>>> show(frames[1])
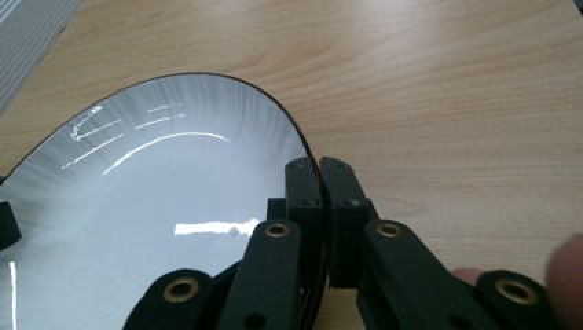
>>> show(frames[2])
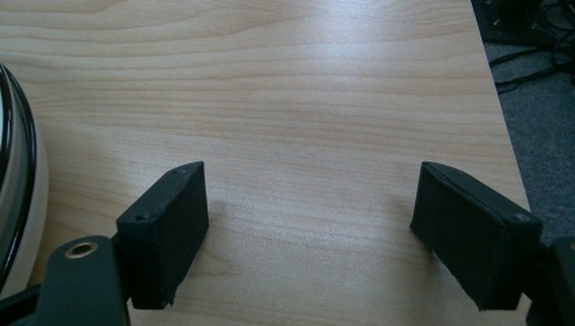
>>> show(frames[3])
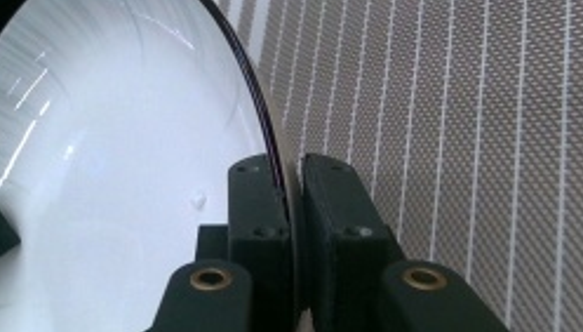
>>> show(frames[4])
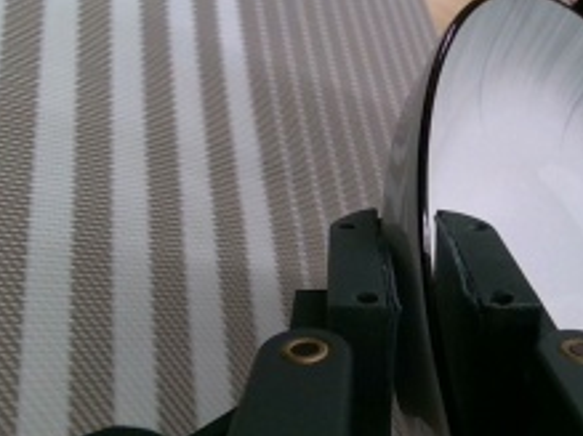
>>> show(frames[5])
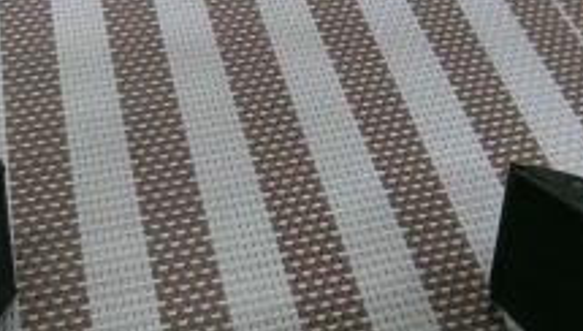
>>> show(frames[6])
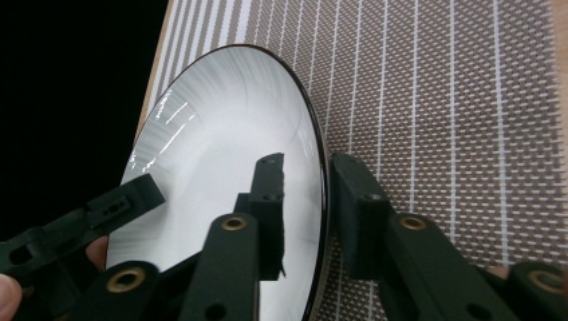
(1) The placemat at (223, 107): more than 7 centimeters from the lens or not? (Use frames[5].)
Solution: Yes.
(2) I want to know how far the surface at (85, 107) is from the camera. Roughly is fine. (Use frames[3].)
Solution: About 18 centimeters.
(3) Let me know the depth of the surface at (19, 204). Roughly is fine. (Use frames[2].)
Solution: About 8 centimeters.
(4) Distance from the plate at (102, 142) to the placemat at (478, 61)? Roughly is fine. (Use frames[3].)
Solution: About 13 centimeters.
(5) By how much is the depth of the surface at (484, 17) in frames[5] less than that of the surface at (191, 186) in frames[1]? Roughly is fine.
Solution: 3 centimeters.
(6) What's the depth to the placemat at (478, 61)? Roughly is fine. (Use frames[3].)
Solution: About 18 centimeters.
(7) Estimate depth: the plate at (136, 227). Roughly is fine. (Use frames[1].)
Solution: About 17 centimeters.
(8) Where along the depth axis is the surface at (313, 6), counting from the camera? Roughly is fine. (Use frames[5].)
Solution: About 14 centimeters.
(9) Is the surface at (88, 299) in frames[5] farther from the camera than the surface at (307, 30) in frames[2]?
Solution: No.
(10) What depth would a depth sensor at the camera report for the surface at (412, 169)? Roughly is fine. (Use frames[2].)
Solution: About 11 centimeters.
